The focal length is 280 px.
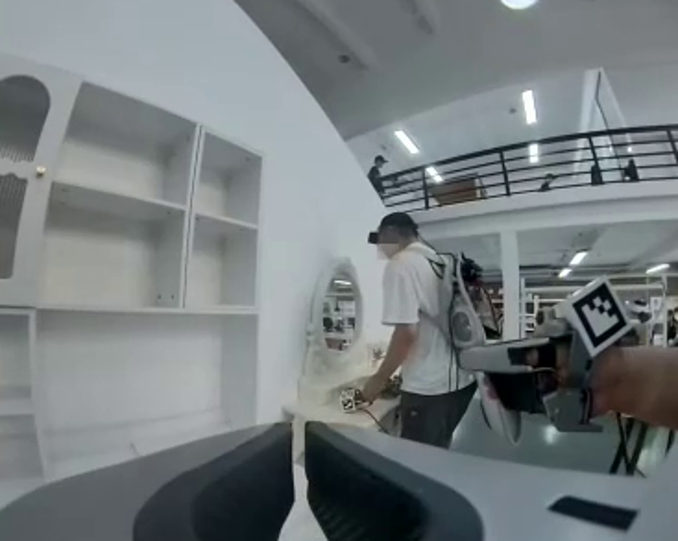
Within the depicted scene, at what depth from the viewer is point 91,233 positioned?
0.71 metres

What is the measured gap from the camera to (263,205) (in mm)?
1035

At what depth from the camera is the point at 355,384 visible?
1611 mm

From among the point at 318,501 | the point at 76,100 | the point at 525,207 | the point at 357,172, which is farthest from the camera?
the point at 525,207

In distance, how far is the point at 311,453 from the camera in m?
0.09

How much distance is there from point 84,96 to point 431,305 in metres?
1.48

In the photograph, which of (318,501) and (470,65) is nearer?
(318,501)

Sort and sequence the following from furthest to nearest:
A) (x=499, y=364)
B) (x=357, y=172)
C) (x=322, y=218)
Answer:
(x=357, y=172) → (x=322, y=218) → (x=499, y=364)

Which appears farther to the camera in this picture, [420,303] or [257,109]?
[257,109]

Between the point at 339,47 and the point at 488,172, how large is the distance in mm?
3234

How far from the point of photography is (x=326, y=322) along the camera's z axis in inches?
67.57

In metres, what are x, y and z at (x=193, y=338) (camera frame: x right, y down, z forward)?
(-0.577, 0.268, 0.988)

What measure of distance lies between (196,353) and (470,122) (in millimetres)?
5768

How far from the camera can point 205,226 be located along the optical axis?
94.7cm

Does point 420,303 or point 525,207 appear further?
point 525,207

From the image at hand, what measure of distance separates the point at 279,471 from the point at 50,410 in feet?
3.38

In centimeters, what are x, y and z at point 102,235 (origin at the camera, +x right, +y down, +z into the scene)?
(-78.0, -13.6, 73.7)

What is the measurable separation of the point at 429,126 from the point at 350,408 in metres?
5.46

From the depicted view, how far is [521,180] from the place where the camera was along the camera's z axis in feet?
13.88

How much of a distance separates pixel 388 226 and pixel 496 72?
4.69 m

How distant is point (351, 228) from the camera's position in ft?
6.88

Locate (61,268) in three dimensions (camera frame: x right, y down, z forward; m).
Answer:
(-0.852, -0.026, 0.621)

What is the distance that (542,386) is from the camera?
0.890ft
